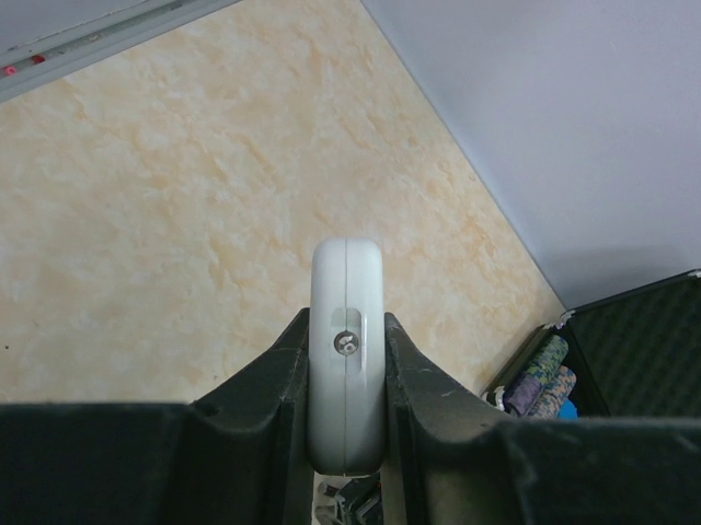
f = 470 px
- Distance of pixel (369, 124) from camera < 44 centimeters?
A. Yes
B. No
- B
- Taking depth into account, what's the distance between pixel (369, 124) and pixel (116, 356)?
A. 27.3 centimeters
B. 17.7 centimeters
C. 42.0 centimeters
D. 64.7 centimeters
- C
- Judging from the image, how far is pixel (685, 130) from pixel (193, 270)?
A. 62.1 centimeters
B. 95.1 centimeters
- A
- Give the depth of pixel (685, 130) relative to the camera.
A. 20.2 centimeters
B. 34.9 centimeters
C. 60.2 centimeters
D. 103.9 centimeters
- C
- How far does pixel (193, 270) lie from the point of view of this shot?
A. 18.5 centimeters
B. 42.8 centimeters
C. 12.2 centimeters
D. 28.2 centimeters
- B
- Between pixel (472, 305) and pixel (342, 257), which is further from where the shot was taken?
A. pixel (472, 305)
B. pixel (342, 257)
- A
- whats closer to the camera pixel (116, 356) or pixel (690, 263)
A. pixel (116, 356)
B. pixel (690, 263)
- A
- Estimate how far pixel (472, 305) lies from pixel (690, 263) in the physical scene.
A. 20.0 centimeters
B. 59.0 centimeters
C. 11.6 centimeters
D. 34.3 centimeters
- D
